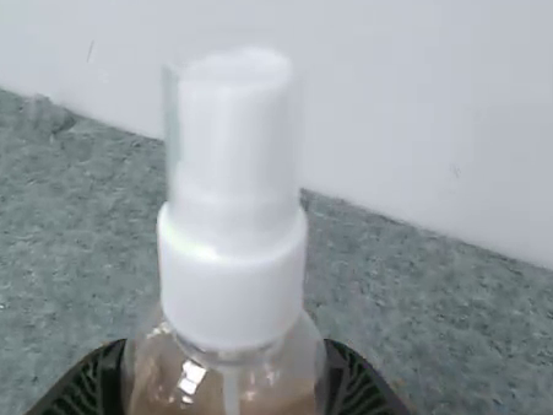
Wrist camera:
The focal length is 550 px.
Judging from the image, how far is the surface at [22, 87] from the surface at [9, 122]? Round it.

3 cm.

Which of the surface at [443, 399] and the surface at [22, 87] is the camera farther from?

The surface at [22, 87].

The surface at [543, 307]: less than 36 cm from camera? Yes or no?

Yes.

